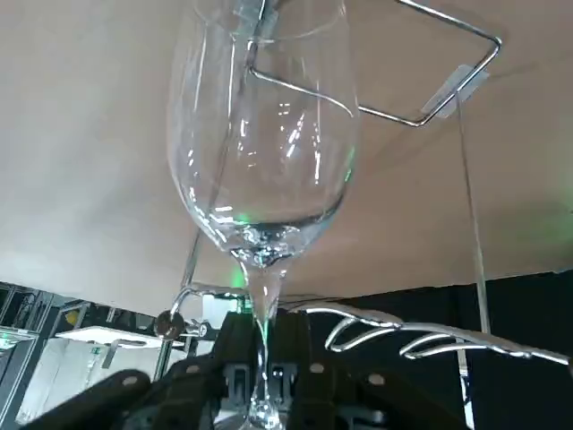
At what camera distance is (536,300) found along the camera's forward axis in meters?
0.879

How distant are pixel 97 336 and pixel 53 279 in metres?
1.729

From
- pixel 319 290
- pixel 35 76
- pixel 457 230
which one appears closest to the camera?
pixel 35 76

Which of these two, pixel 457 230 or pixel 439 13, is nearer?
pixel 439 13

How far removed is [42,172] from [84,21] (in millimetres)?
326

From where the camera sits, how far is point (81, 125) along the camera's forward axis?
0.431 m

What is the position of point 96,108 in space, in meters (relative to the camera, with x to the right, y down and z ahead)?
(-0.226, -0.129, 0.403)

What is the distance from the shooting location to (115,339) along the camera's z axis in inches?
101.54

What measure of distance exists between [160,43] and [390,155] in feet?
0.926

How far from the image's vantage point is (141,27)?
30.6 centimetres

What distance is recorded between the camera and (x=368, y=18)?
280mm

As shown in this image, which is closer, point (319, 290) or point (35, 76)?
point (35, 76)

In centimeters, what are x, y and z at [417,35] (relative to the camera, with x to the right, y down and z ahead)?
(10.8, -15.4, 28.9)

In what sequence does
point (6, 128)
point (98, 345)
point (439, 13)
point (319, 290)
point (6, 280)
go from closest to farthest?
1. point (439, 13)
2. point (6, 128)
3. point (319, 290)
4. point (6, 280)
5. point (98, 345)

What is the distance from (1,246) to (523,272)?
1.234 metres

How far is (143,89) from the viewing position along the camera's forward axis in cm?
36.9

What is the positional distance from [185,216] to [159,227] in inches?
3.52

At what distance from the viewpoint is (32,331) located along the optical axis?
3355 millimetres

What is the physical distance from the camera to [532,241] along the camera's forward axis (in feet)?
1.949

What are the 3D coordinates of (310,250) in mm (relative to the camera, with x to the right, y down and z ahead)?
(43, 65, 718)

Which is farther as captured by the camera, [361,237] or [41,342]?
[41,342]

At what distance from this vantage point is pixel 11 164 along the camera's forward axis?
52.4 cm

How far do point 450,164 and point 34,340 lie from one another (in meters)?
4.168
